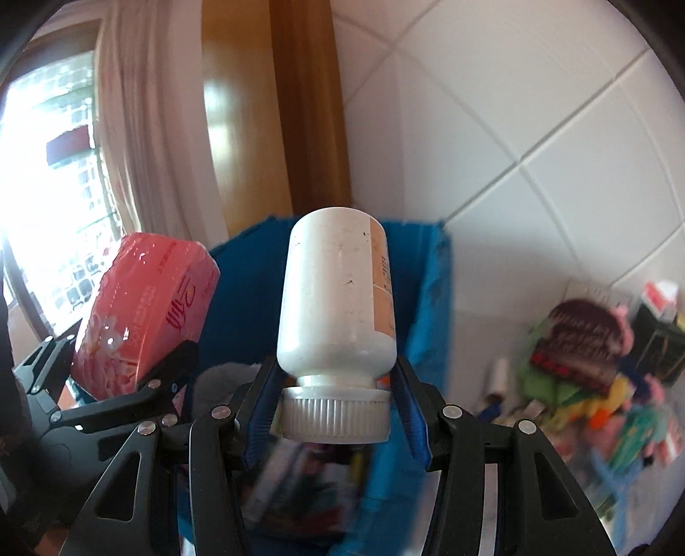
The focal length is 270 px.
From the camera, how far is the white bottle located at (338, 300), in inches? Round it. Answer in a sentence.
From where the picture was taken, the white bottle located at (338, 300) is about 4in away.
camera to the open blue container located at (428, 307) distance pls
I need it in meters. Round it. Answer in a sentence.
From where the picture was taken, the open blue container located at (428, 307) is about 0.25m away.
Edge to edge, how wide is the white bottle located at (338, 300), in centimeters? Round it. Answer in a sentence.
The real width of the white bottle located at (338, 300) is roughly 5cm.
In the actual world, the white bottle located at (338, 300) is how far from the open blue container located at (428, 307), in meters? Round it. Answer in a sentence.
Measured in 3D, the distance from the white bottle located at (338, 300) to the open blue container located at (428, 307) is 0.17m.
